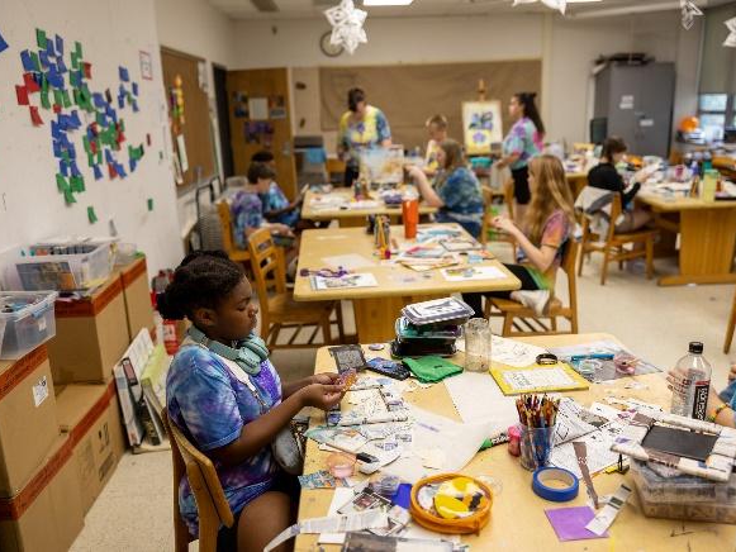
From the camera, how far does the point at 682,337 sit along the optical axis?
423 centimetres

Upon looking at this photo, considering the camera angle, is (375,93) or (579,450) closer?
(579,450)

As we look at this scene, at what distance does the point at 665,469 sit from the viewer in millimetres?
1276

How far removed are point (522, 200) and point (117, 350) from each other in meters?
4.43

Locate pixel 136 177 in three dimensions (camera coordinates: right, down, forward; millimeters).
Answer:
(-1553, -658, 4167)

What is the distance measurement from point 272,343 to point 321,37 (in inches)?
266

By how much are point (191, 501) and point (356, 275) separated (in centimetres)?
161

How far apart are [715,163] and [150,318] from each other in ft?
23.2

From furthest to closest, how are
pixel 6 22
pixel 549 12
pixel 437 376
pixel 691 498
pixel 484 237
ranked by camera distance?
1. pixel 549 12
2. pixel 484 237
3. pixel 6 22
4. pixel 437 376
5. pixel 691 498

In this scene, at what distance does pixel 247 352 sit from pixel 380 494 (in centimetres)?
56

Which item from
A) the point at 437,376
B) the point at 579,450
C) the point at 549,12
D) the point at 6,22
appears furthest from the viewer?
the point at 549,12

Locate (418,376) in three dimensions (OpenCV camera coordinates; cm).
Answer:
(16, 32, 196)

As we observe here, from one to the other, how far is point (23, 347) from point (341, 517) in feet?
4.56

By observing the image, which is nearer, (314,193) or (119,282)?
(119,282)

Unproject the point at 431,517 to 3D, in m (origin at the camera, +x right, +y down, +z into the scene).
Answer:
(0.13, 0.51, 1.30)

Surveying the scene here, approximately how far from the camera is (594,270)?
19.5ft

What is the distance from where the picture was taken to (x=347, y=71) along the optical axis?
30.5ft

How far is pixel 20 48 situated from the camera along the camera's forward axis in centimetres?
272

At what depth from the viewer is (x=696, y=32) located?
31.3ft

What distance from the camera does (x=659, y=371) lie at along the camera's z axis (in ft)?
6.40

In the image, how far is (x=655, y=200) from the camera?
5229mm

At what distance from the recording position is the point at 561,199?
11.1ft
